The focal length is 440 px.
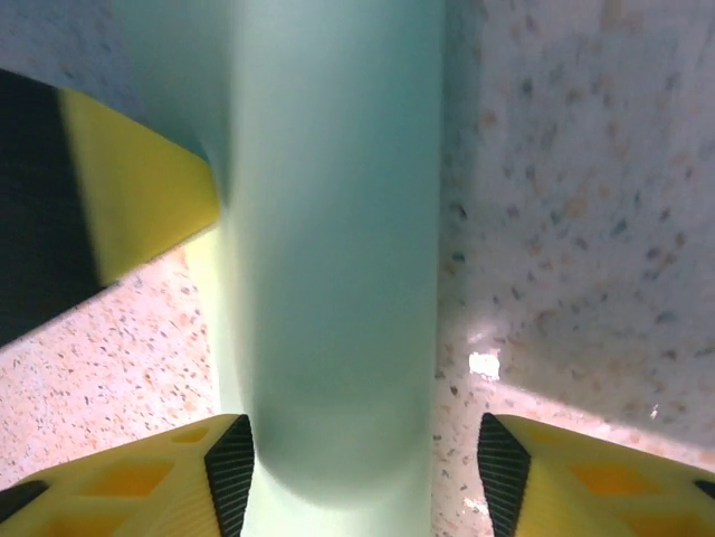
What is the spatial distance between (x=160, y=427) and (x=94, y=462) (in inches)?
4.43

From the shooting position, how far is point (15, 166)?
7.0cm

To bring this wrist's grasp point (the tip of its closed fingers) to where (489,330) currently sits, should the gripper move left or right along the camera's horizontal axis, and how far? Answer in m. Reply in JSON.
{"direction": "right", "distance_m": 0.029}

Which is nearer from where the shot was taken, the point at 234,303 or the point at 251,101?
the point at 251,101

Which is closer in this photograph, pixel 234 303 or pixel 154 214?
pixel 154 214

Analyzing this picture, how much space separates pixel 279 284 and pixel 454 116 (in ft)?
0.186

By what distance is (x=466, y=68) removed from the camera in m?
0.086

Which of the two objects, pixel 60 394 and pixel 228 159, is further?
pixel 60 394

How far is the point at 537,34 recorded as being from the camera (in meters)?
0.080

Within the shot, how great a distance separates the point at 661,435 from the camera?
0.307 ft

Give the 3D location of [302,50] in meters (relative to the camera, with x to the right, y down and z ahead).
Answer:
(-0.012, -0.047, 0.093)

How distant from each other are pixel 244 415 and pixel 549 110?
85mm

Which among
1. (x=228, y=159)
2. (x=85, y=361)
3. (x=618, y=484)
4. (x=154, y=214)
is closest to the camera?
(x=618, y=484)

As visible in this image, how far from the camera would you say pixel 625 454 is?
7.0 centimetres

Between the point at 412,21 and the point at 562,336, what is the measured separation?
0.238 feet

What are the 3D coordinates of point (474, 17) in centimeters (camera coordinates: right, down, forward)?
(2.2, -4.9, 8.3)

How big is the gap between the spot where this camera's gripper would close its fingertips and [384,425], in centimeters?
2.1

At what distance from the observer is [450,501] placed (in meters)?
0.123

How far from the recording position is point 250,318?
12.0 cm

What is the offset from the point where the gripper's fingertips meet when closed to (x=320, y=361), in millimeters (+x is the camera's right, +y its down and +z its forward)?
(-11, -12, 18)

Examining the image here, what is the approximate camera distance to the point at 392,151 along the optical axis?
0.307ft

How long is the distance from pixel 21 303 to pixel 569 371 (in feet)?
0.351

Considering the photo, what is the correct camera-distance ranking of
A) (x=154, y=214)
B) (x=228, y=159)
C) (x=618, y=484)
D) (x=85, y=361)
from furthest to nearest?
1. (x=85, y=361)
2. (x=228, y=159)
3. (x=154, y=214)
4. (x=618, y=484)

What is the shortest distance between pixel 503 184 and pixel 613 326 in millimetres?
38

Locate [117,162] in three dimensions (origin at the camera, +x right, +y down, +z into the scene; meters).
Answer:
(-0.045, -0.021, 0.081)

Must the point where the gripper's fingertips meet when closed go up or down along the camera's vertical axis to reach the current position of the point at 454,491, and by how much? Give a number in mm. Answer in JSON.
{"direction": "down", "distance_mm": 27}

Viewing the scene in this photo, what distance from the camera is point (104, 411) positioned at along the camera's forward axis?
18.4cm
